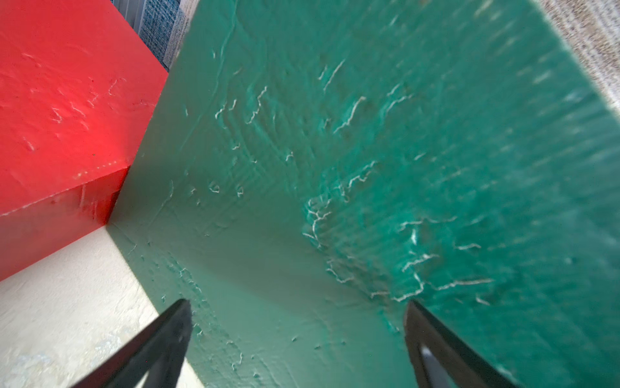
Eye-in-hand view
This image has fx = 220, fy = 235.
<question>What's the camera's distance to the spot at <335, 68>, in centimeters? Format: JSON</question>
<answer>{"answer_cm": 8.5}</answer>
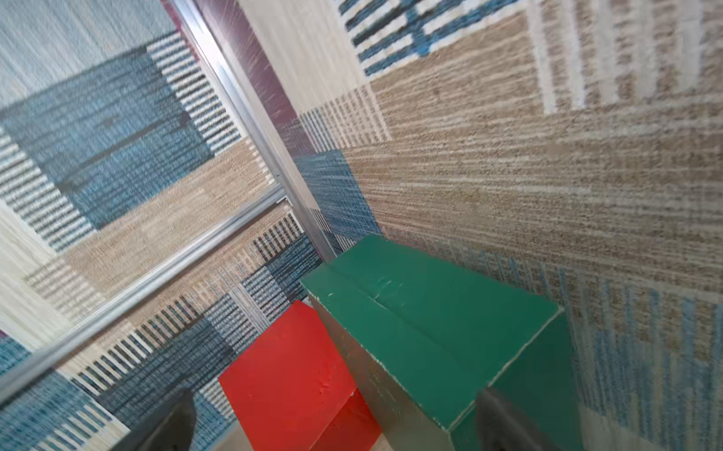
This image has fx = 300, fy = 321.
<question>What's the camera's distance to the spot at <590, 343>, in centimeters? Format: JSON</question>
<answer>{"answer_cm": 30.0}</answer>
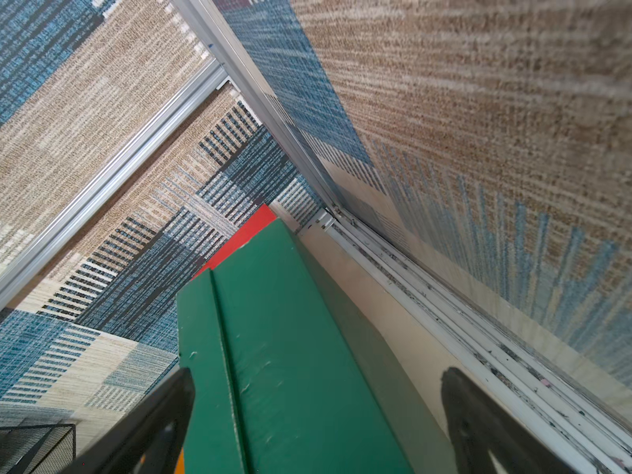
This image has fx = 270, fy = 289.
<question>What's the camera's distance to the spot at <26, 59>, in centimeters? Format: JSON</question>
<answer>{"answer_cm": 35.1}</answer>
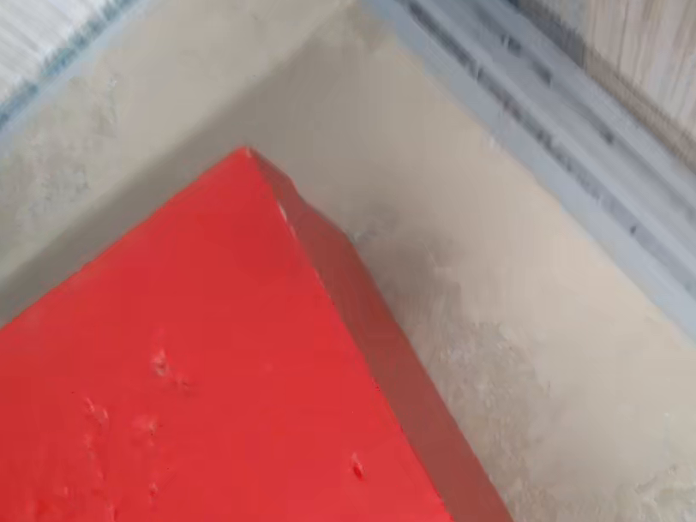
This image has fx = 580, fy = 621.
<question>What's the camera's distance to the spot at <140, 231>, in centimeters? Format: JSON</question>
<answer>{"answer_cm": 27.7}</answer>
